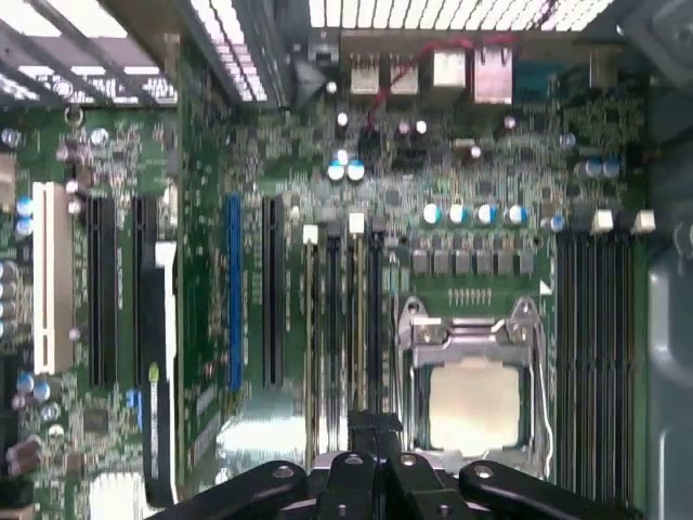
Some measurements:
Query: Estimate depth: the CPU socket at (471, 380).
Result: 20.4 centimetres
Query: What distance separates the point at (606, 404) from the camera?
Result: 21.0 centimetres
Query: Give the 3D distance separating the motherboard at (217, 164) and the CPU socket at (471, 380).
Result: 15.1 centimetres
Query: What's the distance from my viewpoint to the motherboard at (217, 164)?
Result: 17.5 centimetres
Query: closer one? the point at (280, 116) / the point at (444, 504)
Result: The point at (444, 504)
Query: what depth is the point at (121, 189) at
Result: 20.6 centimetres
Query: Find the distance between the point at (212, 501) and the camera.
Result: 9.2 centimetres
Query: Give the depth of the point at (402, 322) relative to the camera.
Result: 20.9 centimetres
